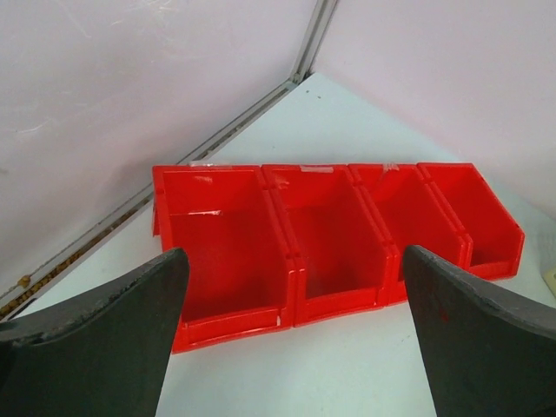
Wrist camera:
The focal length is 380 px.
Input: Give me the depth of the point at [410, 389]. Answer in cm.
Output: 41.0cm.
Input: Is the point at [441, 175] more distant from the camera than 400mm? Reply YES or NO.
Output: YES.
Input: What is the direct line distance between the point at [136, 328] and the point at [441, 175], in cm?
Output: 56.3cm.
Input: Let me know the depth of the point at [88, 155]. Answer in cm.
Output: 39.1cm.
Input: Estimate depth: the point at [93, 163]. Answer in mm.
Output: 405mm.
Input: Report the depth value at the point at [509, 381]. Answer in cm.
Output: 7.1cm.
